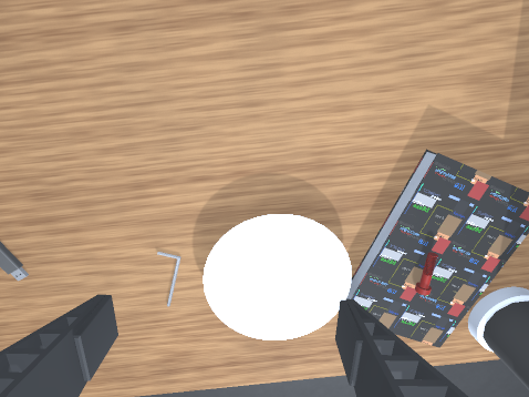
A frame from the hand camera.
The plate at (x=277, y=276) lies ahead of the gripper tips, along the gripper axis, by 22.5 centimeters.
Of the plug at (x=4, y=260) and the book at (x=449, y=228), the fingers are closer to the book.
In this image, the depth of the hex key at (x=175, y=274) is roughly 34.8 centimeters.
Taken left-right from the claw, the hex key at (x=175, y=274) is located 8.9 centimeters to the left.
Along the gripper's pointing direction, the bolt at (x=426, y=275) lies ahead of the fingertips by 20.1 centimeters.
